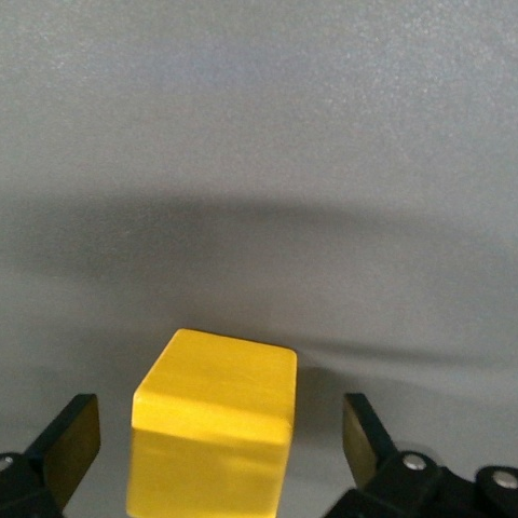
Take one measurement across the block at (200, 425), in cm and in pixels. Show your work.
True size ≈ 4.8 cm
Edges: (130, 421), (292, 431)
Apparent size = √((292 − 130)² + (431 − 421)²) = 162 px
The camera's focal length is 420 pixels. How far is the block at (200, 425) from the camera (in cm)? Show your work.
Depth = focal length × true size ÷ apparent size = 420 × 4.8 ÷ 162 = 12.4 cm
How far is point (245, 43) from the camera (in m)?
0.141
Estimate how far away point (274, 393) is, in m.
0.133
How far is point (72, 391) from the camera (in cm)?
18.4
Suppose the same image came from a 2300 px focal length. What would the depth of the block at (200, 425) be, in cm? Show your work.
Depth = focal length × true size ÷ apparent size = 2300 × 4.8 ÷ 162 = 68.1 cm
